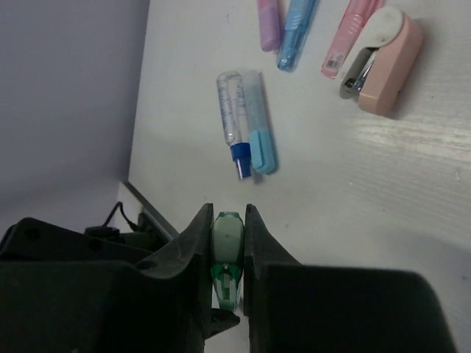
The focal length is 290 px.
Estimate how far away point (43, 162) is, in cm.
66.1
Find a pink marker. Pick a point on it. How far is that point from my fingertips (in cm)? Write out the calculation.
Where the fingertips would meet: at (230, 211), depth ~ 14.9 cm
Pink marker: at (268, 16), depth ~ 29.7 cm
Forward = object depth - fingertip depth = 29.7 - 14.9 = 14.8 cm
Right of the fingertips ~ 3.4 cm
Down from the fingertips ~ -18.3 cm
Straight-line distance = sqrt(forward**2 + right**2 + down**2) = sqrt(14.8**2 + 3.4**2 + (-18.3)**2) = 23.8 cm
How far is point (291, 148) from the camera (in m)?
0.283
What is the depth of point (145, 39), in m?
0.677
